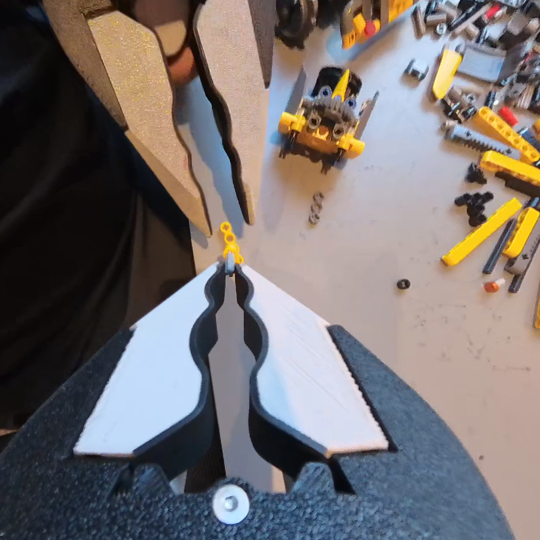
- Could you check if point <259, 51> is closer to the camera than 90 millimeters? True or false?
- False.
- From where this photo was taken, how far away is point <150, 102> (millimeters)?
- Its depth is about 145 millimeters.
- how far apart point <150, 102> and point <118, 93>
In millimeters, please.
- Just about 14 millimeters.
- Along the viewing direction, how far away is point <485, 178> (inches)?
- Depth: 10.3 inches.
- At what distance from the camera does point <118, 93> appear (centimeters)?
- The camera is 14.0 centimeters from point <118, 93>.
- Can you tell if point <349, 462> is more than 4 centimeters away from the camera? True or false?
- True.
